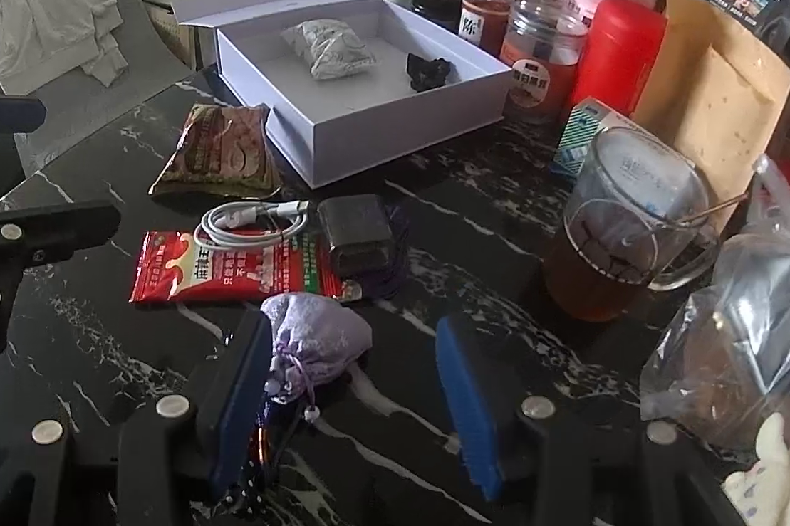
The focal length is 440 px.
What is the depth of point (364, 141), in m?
0.346
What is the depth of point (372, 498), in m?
0.185
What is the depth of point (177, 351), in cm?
23.9
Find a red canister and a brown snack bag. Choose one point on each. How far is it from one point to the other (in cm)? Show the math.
Red canister: at (626, 34), depth ≈ 32.4 cm
Brown snack bag: at (222, 153), depth ≈ 32.3 cm
Difference across the image ≈ 36.8 cm
Depth difference = 32.4 - 32.3 = 0.1 cm
Straight-line distance = sqrt(difference across the image^2 + depth difference^2) = sqrt(36.8^2 + 0.1^2) = 36.8 cm
